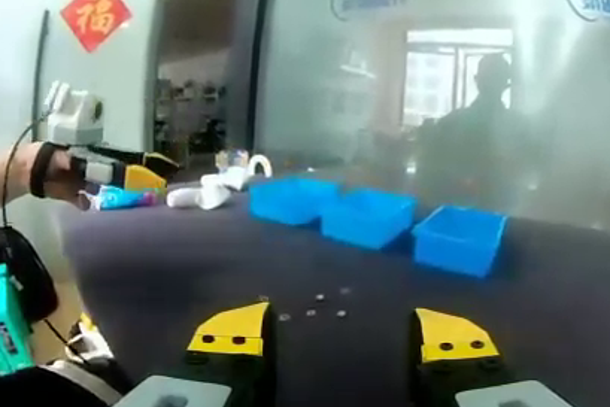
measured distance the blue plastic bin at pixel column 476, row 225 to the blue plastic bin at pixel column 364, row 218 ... 7.9 in
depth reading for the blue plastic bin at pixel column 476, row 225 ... 20.0 in
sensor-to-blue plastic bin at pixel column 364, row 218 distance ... 18.5 in
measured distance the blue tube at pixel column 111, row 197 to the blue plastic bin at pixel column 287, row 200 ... 14.7 in
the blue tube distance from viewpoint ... 19.8 in
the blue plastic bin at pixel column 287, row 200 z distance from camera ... 21.3 in
